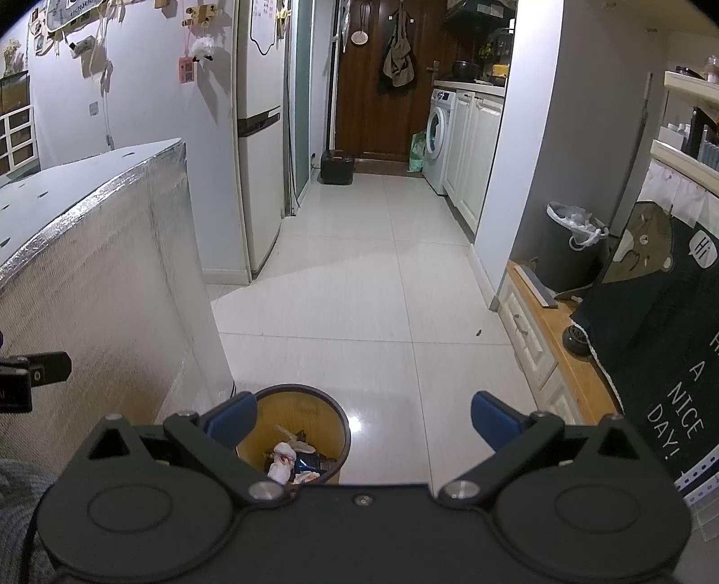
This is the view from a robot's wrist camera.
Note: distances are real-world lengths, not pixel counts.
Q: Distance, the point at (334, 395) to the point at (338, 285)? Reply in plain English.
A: 0.580 m
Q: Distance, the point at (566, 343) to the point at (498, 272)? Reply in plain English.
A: 0.542 m
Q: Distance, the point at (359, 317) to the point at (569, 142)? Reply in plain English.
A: 1.038 m
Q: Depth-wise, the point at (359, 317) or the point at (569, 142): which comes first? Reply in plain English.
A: The point at (569, 142), I think.
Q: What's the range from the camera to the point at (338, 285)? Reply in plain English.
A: Somewhere near 1.452 m.
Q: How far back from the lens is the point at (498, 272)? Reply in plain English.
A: Roughly 1.342 m.
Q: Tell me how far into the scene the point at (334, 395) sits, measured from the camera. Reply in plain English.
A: Close to 1.010 m.
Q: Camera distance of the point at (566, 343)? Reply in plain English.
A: I'd say 0.870 m.
